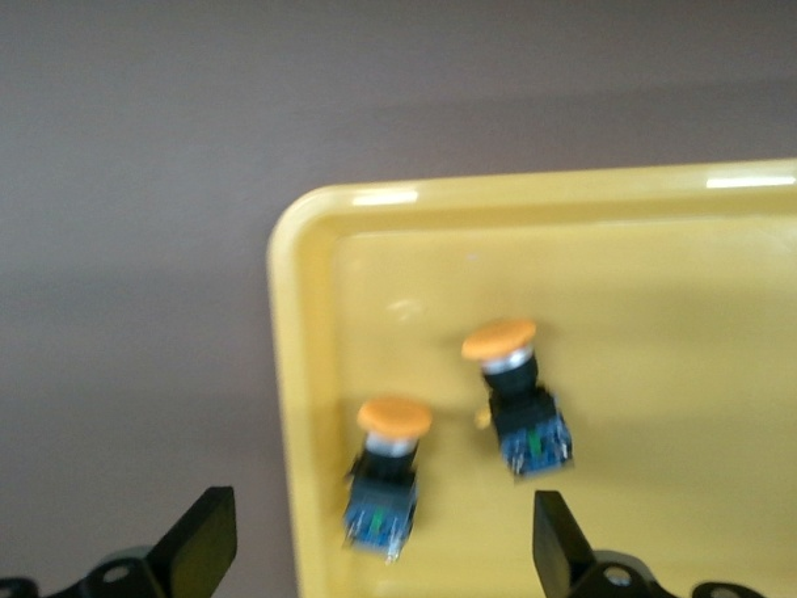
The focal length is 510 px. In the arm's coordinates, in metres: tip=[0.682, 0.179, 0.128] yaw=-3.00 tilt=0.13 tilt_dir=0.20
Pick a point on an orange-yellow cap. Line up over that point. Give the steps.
Orange-yellow cap: pixel (395, 418)
Spot straight below the gripper: (430, 393)
Error right in the picture ≈ -0.016 m
Error up in the picture ≈ -0.008 m
Picture right, in the arm's axes = (cos(yaw), sin(yaw)) = (cos(-3.00), sin(-3.00)) = (-0.990, -0.141)
Picture up, in the arm's axes = (-sin(yaw), cos(yaw)) = (0.141, -0.990)
Move = error right × picture right + error up × picture up = -0.016 × (-0.990, -0.141) + (-0.008) × (0.141, -0.990) = (0.015, 0.010) m
New position = tip + move = (0.682, 0.179) + (0.015, 0.010) = (0.697, 0.189) m
Length of the move = √(0.015² + 0.010²) = 0.018 m
Lined up before moving (within 0.02 m)? 0.018 < 0.02, so yes
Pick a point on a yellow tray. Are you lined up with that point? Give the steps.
Yellow tray: pixel (677, 287)
Spot straight below the gripper: (430, 393)
Error right in the picture ≈ 0.132 m
Error up in the picture ≈ 0.061 m
Picture right, in the arm's axes = (cos(yaw), sin(yaw)) = (cos(-3.00), sin(-3.00)) = (-0.990, -0.141)
Picture up, in the arm's axes = (-sin(yaw), cos(yaw)) = (0.141, -0.990)
Move = error right × picture right + error up × picture up = 0.132 × (-0.990, -0.141) + 0.061 × (0.141, -0.990) = (-0.122, -0.079) m
New position = tip + move = (0.682, 0.179) + (-0.122, -0.079) = (0.560, 0.100) m
Length of the move = √((-0.122)² + (-0.079)²) = 0.145 m
Lined up (within 0.02 m)? 0.145 ≥ 0.02, so no
